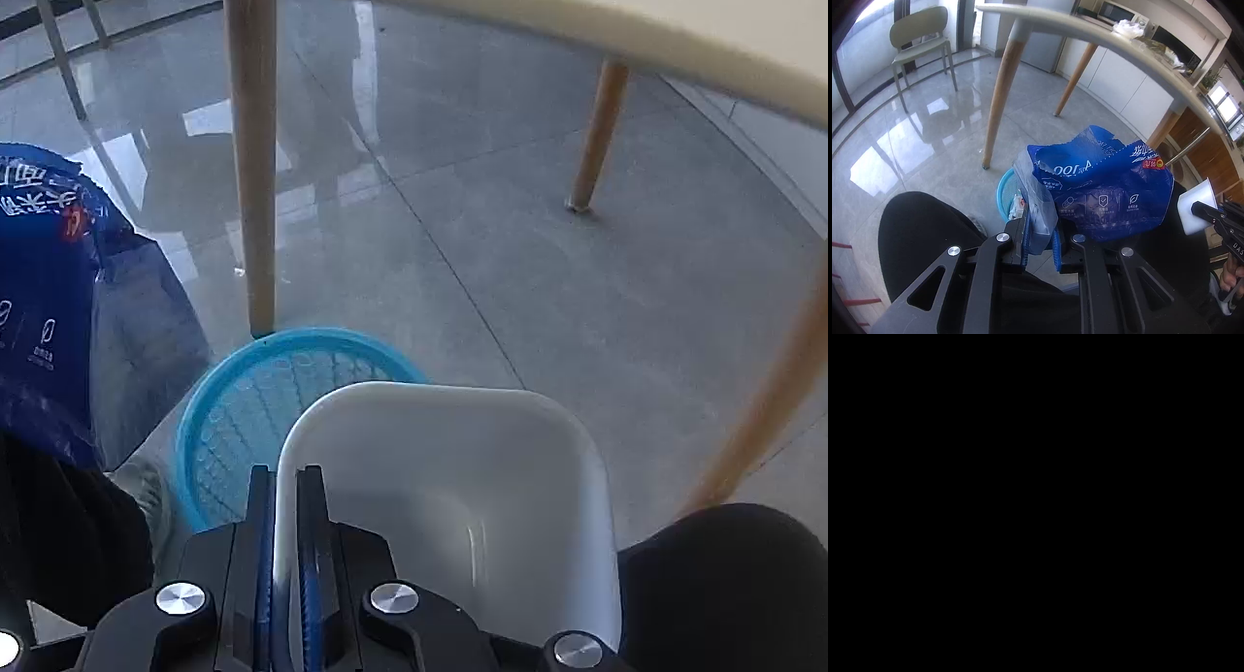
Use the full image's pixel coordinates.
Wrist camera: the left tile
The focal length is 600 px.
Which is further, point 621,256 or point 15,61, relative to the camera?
point 15,61

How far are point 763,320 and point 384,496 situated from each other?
106.1 cm

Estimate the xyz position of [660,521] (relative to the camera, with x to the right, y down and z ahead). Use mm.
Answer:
(359, 254, 768)

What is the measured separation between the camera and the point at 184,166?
45.25 inches

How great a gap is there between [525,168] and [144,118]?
2.898 feet

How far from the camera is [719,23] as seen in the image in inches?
3.99

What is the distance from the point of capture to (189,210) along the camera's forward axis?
3.517 feet

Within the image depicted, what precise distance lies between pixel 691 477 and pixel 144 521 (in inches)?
30.00

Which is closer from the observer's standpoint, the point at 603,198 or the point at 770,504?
the point at 770,504

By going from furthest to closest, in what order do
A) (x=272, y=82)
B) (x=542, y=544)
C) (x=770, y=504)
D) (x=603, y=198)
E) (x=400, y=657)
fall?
(x=603, y=198) > (x=770, y=504) > (x=272, y=82) > (x=542, y=544) > (x=400, y=657)

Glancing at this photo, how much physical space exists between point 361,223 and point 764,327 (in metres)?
0.771

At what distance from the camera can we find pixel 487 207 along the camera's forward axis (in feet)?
3.588

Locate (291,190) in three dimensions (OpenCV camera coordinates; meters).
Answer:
(-0.228, -0.280, 1.104)

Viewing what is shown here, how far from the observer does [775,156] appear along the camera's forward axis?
1.135 meters

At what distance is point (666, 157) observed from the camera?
1211mm

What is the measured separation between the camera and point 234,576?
8.6 cm

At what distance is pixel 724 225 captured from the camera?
3.607ft
